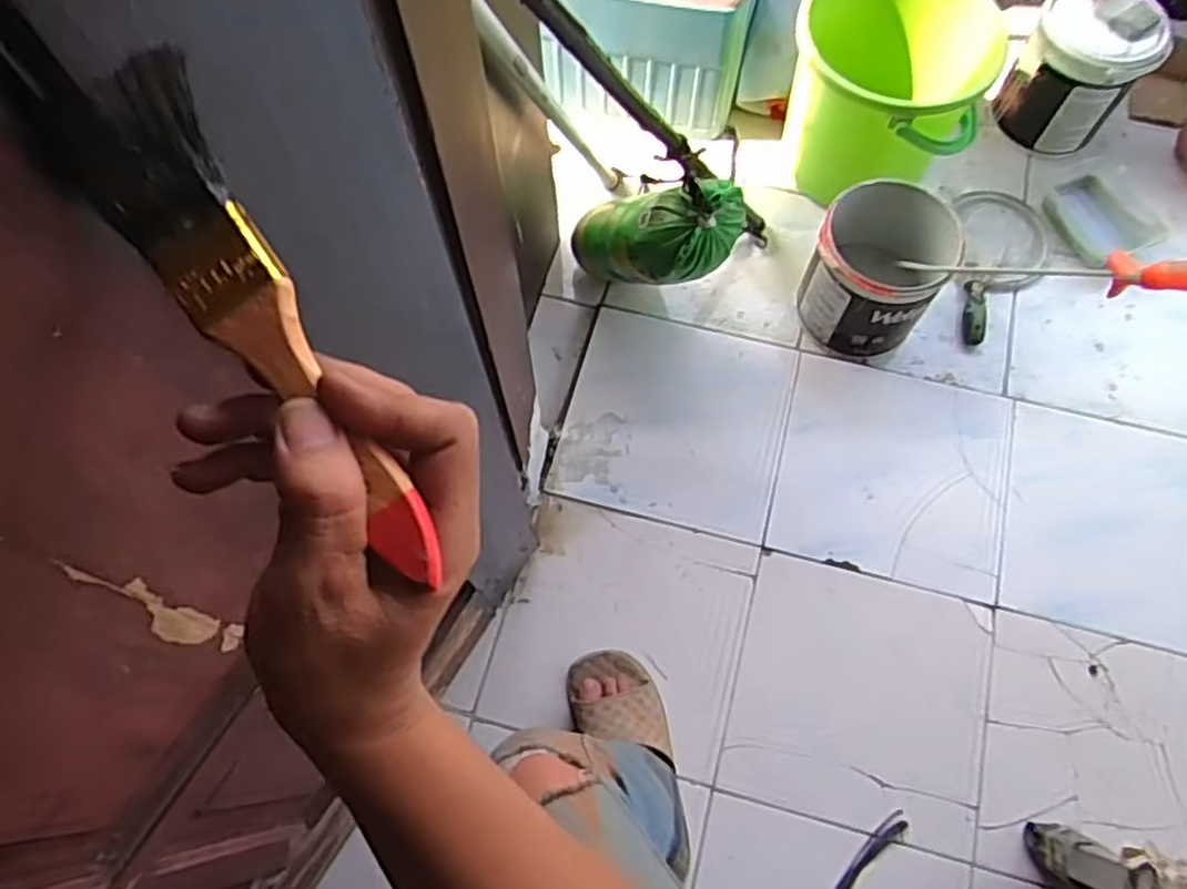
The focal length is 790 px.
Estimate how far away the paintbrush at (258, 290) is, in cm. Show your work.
Edges: (139, 51), (429, 587)
Real span parallel to the image plane: about 17.8 cm
Span in pixels = sqrt((429 - 139)^2 + (587 - 51)^2) = 609 px
Distance from the camera = focal length * real span / span in pixels = 790 * 17.8 / 609 = 23.1 cm
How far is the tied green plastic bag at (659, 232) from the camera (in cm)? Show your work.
Edges: (571, 251), (747, 212)
Real span parallel to the image plane: about 23.6 cm
Span in pixels = sqrt((747 - 571)^2 + (251 - 212)^2) = 180 px
Distance from the camera = focal length * real span / span in pixels = 790 * 23.6 / 180 = 103.6 cm
